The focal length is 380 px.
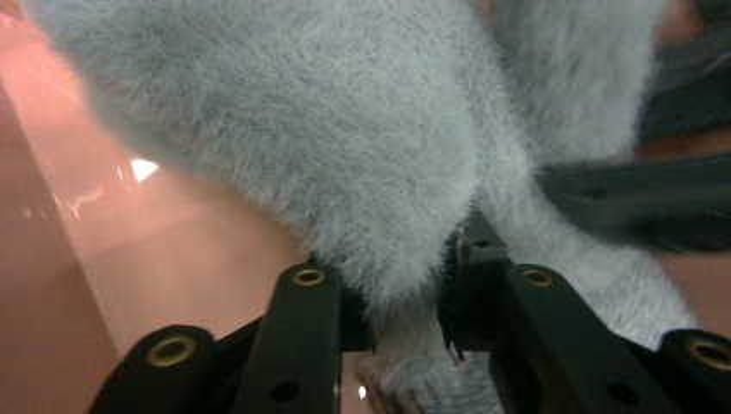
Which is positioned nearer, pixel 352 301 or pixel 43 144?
pixel 352 301

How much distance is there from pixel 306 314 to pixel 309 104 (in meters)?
0.04

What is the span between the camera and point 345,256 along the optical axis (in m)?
0.08

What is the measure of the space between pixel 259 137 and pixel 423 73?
41 mm

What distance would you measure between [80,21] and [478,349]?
0.360ft

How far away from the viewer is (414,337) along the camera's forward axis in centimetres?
8.8

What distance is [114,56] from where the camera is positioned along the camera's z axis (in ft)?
0.26

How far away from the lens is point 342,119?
8.2 cm

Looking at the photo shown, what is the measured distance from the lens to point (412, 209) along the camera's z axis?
0.278 feet

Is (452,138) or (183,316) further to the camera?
(183,316)

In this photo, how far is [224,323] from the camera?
14.1 cm

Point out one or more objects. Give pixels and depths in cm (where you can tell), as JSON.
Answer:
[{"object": "pink wall", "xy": [173, 240]}, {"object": "fluffy cloth", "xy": [345, 130], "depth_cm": 8.2}]

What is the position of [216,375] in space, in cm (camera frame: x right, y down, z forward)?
(-2.4, 2.6, 5.9)

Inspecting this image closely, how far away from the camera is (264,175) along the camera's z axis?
0.08 m

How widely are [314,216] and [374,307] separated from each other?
2.4 centimetres

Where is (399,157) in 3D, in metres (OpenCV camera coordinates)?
(0.008, -0.011, 0.085)

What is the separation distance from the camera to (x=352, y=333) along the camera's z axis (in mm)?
82

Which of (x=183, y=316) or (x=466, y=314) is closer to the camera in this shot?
(x=466, y=314)
